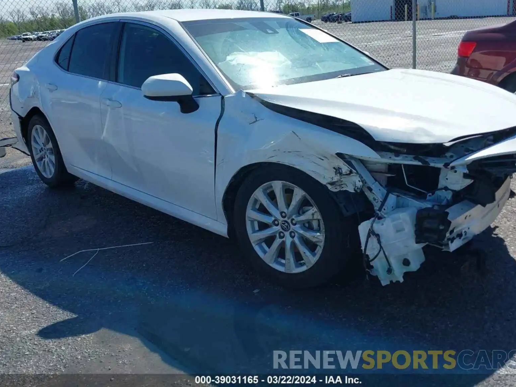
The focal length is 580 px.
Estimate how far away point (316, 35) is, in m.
4.898
